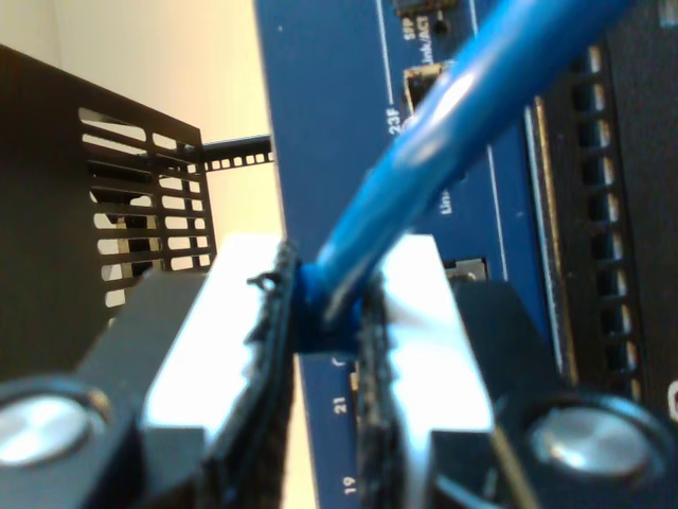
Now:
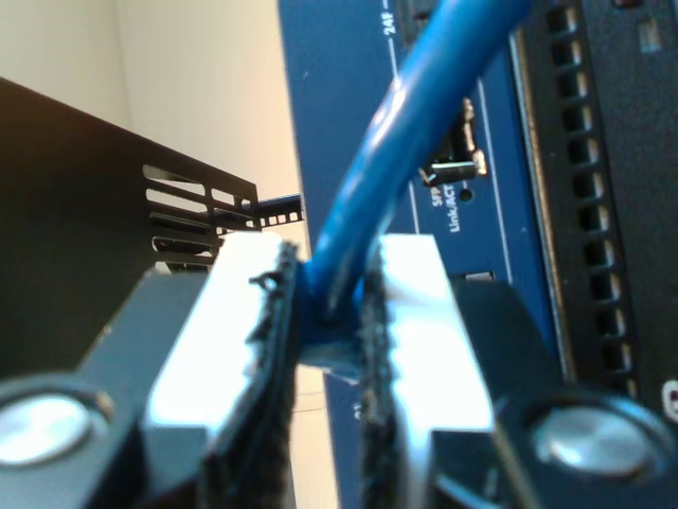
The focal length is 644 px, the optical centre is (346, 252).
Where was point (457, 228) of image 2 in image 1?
[448, 210]
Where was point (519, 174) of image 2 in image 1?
[518, 153]
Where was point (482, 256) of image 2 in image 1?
[474, 241]
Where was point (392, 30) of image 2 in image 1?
out of view
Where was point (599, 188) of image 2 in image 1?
[608, 175]
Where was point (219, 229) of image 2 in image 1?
[161, 177]
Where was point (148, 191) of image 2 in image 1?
[85, 136]
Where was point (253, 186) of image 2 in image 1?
[197, 130]
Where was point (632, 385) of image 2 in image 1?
[636, 385]
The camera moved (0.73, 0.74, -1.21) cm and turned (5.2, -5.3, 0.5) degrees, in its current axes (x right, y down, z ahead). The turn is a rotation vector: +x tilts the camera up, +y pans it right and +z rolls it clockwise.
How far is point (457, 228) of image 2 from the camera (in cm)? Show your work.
Match in image 1: (448, 210)
Lens distortion: small
Without the rotation = (448, 210) rotated by (-5.2, 5.3, -0.5) degrees = (510, 267)
Disparity in x = 510 - 457 = 53 px
Pixels from centre = 510 - 346 = 164 px
Depth = (focal length * move right - pixels from centre * move ahead) / disparity = (644 * 0.73 - 164 * (-1.21)) / 53 = (470.12 - (-198.44)) / 53 = 668.56 / 53 = 12.6 cm
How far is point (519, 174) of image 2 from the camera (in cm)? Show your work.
Match in image 1: (518, 153)
Lens distortion: small
Without the rotation = (518, 153) rotated by (-5.2, 5.3, -0.5) degrees = (581, 208)
Disparity in x = 581 - 519 = 62 px
Pixels from centre = 581 - 346 = 235 px
Depth = (focal length * move right - pixels from centre * move ahead) / disparity = (644 * 0.73 - 235 * (-1.21)) / 62 = (470.12 - (-284.35)) / 62 = 754.47 / 62 = 12.2 cm
